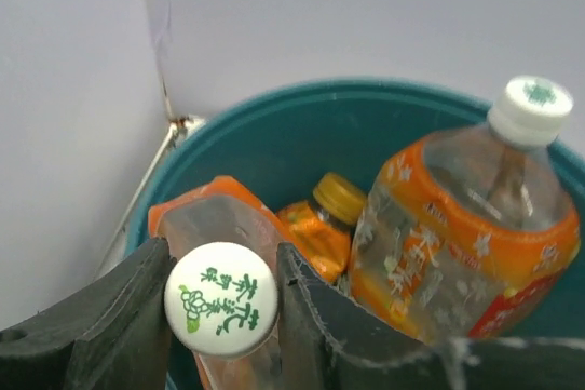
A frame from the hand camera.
What side-to-side motion aligns the claw with the teal bin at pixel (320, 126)? (in inches)
Answer: 2.3in to the right
Approach-axis distance from fingertips to the teal bin, please. (in inches)
Answer: 6.3in
